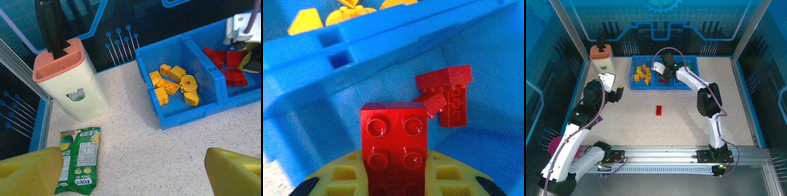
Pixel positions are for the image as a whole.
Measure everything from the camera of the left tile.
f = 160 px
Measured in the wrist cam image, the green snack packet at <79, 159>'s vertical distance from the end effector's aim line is 9.8in down.
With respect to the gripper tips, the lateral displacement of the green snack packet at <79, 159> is 5.3in to the left.
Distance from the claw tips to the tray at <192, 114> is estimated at 12.2in.
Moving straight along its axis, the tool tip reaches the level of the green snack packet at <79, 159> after 8.5in.
